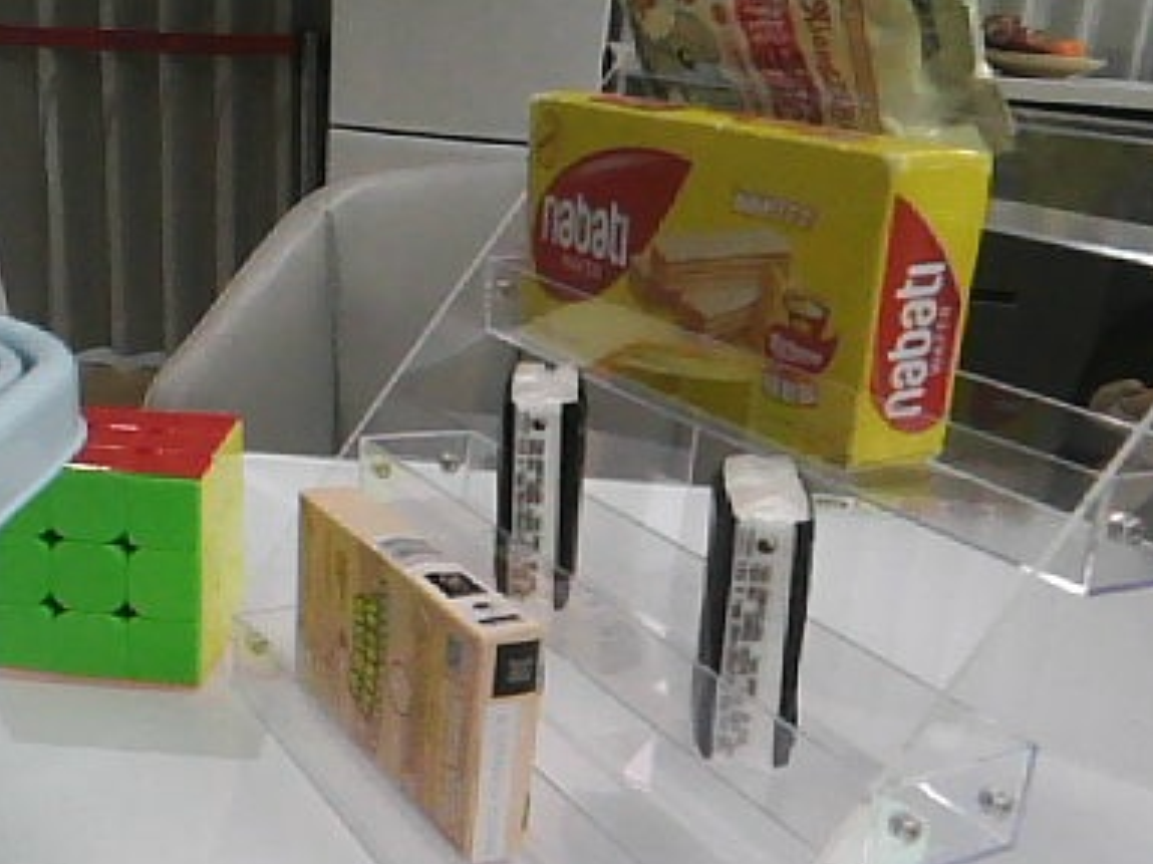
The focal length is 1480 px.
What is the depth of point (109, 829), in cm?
50.6
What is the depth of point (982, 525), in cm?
40.6
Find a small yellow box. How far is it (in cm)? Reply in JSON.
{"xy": [416, 657], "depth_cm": 50.0}
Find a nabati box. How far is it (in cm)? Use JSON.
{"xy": [760, 236], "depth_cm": 45.4}
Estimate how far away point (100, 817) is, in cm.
51.3
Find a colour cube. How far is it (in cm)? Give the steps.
Location: (115, 540)
Edges: (117, 410), (117, 678)
Size in pixels = 678 - 410 = 268 px
Real size ~ 11.4 cm
Distance from the camera = focal length * real size / size in pixels = 1480 * 11.4 / 268 = 63.0 cm
